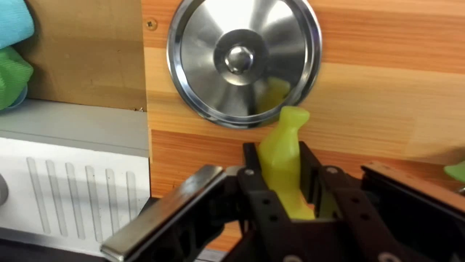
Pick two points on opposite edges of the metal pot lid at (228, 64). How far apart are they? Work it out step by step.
Actual span ≈ 10.0 cm
Endpoints: (168, 64), (319, 64)
Span in the image = 319 - 168 = 151 px
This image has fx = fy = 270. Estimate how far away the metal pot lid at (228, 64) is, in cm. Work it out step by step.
Distance from the camera = focal length × actual span / span in the image = 270 × 10.0 / 151 = 17.9 cm
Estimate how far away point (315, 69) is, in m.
0.170
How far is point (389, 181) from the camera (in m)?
0.117
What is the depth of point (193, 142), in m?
0.206
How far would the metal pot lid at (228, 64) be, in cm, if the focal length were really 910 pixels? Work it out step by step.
Distance from the camera = focal length × actual span / span in the image = 910 × 10.0 / 151 = 60.3 cm
